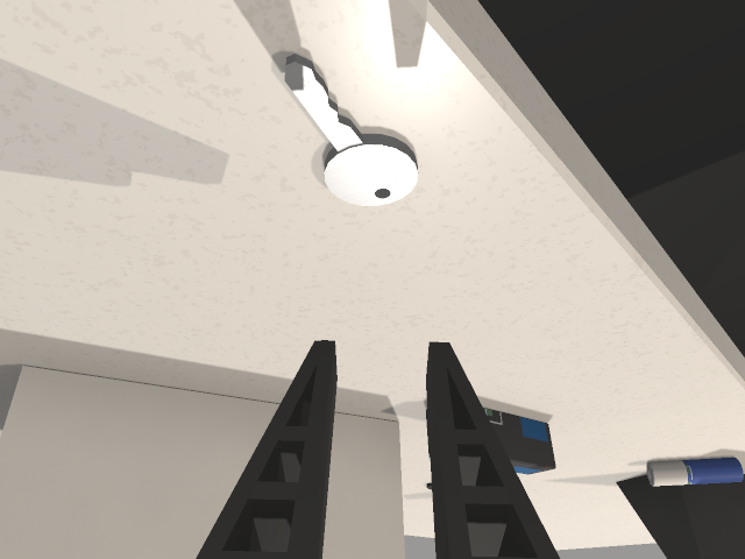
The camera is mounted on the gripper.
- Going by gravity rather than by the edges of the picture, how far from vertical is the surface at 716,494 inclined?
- 0°.
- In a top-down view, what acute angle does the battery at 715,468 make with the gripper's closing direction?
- 10°.
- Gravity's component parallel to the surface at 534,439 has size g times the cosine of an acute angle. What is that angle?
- 0°.
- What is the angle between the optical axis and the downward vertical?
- 60°.
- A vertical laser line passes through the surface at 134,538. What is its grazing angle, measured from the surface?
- 0°.
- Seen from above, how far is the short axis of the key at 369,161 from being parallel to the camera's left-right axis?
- 15°.
